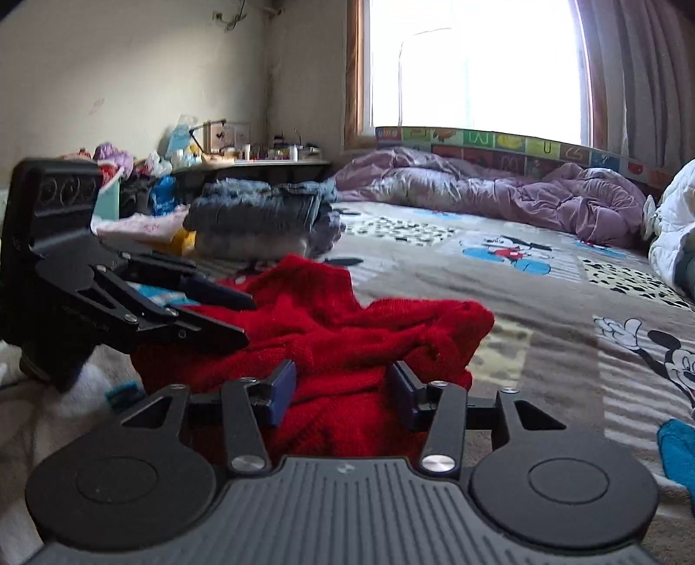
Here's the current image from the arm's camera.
Next, the distance between the surface at x=357, y=47 and the cartoon-print blanket located at x=500, y=278.
A: 1.03m
B: 0.52m
C: 2.04m
D: 0.27m
-> C
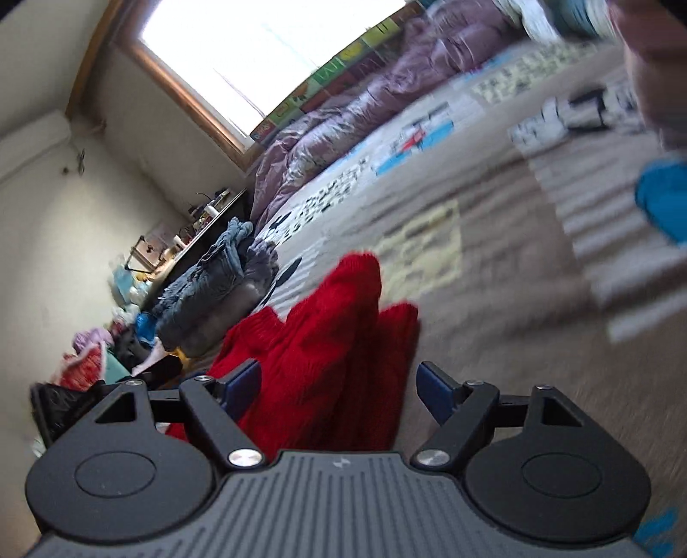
Next, the distance between the quilt located at x=365, y=102 and the red garment located at x=317, y=356.
A: 2.97m
B: 1.36m
-> B
